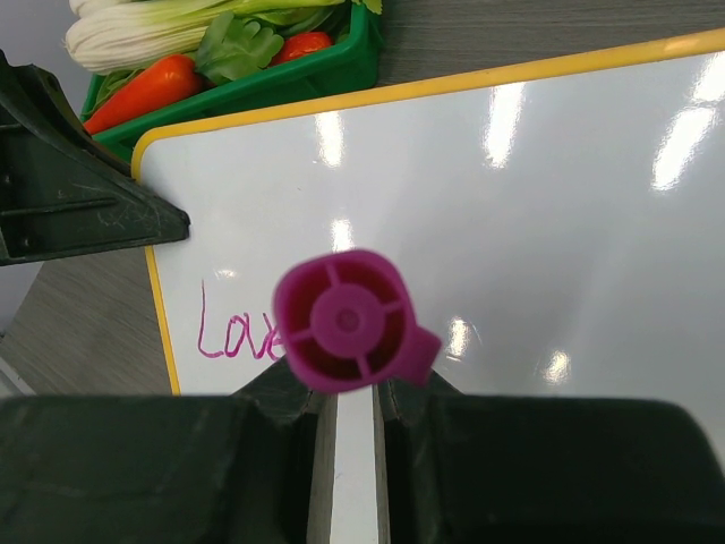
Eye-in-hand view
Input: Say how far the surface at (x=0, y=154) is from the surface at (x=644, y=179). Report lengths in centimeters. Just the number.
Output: 26.3
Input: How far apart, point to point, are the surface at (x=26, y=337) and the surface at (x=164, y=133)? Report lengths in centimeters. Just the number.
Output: 46.5
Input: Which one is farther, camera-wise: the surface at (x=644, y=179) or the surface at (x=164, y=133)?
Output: surface at (x=164, y=133)
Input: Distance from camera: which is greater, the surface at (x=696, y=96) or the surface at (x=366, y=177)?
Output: surface at (x=366, y=177)
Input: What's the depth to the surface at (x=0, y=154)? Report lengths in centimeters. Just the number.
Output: 19.9
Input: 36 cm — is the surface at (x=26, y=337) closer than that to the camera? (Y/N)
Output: N
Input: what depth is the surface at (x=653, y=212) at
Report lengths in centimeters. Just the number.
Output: 14.4
